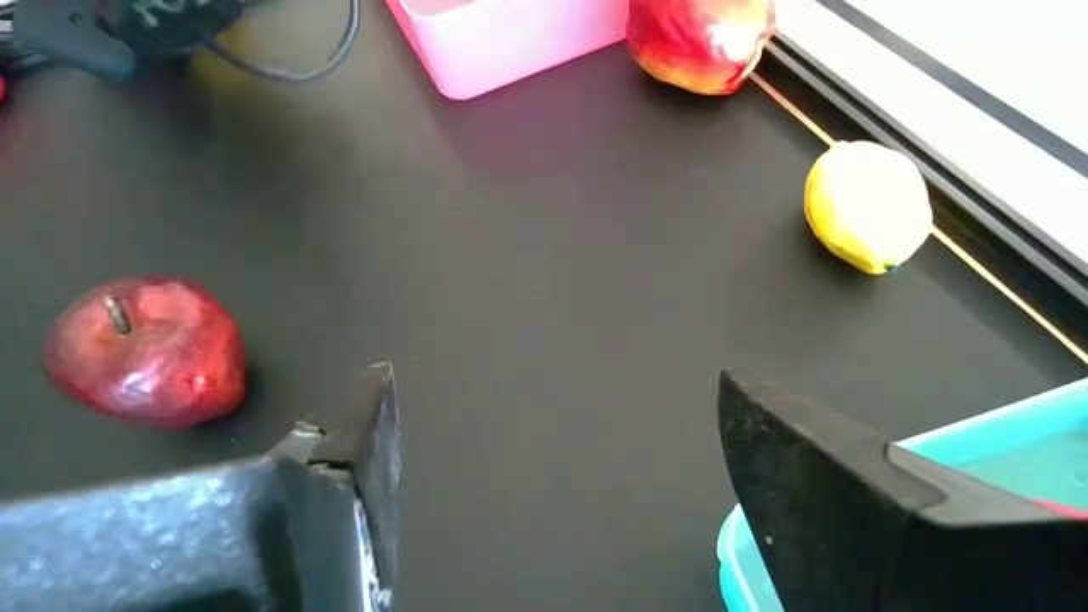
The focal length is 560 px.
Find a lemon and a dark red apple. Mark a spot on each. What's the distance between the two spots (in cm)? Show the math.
Lemon: at (867, 196), depth: about 25.8 cm
Dark red apple: at (145, 351), depth: about 22.4 cm
Gap in the image plane: about 32.1 cm
Depth gap = 25.8 - 22.4 = 3.4 cm
Total distance = sqrt(gap in the image plane^2 + depth gap^2) = sqrt(32.1^2 + 3.4^2) = 32.3 cm
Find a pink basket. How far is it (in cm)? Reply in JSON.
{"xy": [485, 41], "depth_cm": 34.4}
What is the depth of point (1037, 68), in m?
0.347
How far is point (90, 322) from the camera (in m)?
0.224
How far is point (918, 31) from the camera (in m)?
0.375
